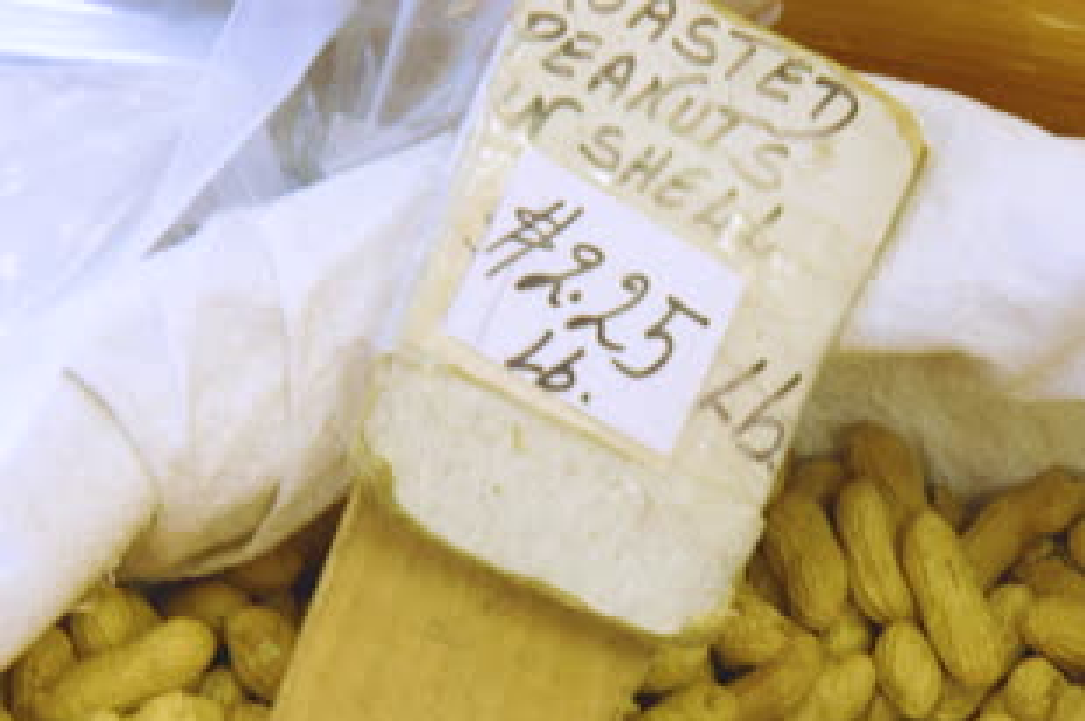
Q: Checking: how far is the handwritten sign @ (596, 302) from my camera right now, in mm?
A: 554
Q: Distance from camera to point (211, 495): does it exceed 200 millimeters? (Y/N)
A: Y.
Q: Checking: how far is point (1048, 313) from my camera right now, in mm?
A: 593
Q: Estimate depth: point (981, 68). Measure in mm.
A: 649
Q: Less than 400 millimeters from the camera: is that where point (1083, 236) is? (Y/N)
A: N.
